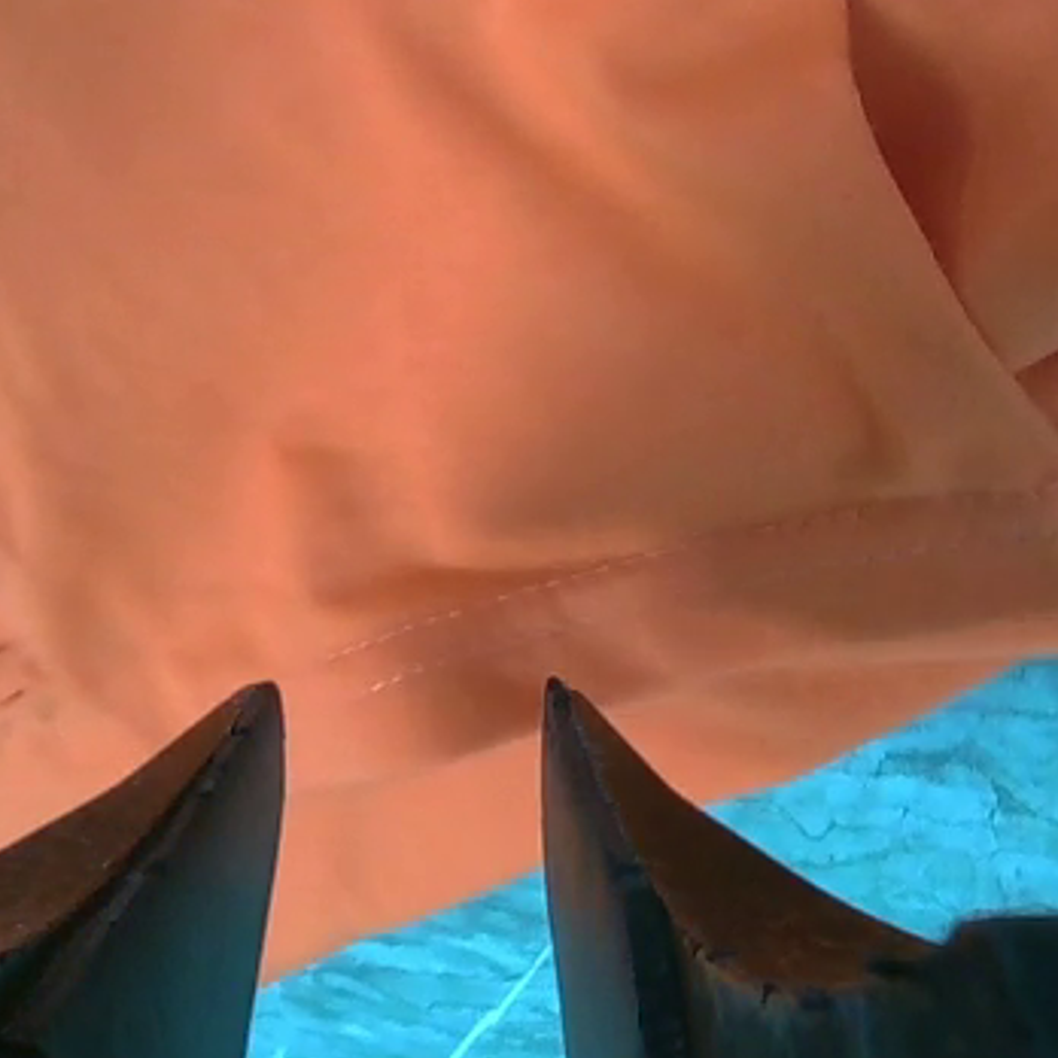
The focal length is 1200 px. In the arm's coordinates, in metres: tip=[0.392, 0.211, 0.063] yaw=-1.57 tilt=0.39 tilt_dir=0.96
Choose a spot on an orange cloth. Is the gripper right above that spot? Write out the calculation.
Orange cloth: pixel (363, 299)
Spot straight below the gripper: (499, 539)
Error right in the image ≈ -0.023 m
Error up in the image ≈ 0.033 m
Image right, in the arm's axes = (cos(yaw), sin(yaw)) = (cos(-1.57), sin(-1.57)) = (0.001, -1.000)
Image up, in the arm's axes = (-sin(yaw), cos(yaw)) = (1.000, 0.001)
Move = error right × image right + error up × image up = -0.023 × (0.001, -1.000) + 0.033 × (1.000, 0.001) = (0.033, 0.023) m
Goal = tip + move = (0.392, 0.211) + (0.033, 0.023) = (0.425, 0.234) m
Length of the move = √(0.033² + 0.023²) = 0.040 m
Lined up (within 0.02 m)? 0.040 ≥ 0.02, so no
